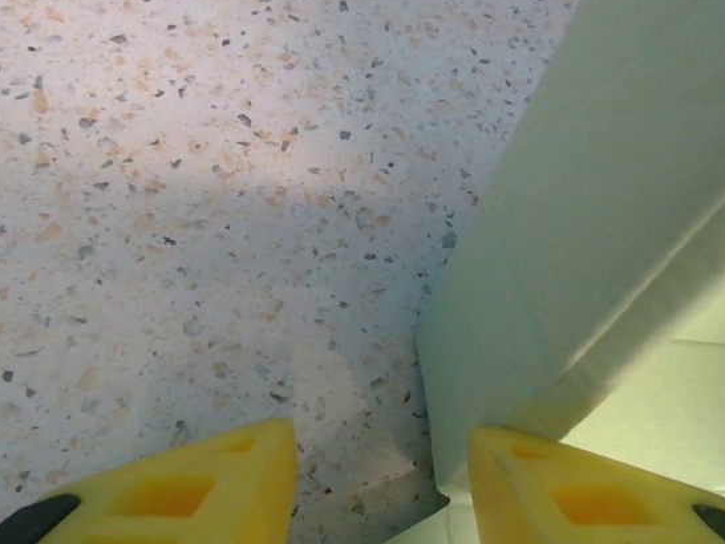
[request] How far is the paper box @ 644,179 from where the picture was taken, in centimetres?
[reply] 5.9
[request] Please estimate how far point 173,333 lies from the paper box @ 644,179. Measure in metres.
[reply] 0.096
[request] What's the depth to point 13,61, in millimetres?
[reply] 119
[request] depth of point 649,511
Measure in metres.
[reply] 0.061
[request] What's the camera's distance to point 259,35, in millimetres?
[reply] 136
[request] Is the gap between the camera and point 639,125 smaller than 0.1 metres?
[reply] Yes
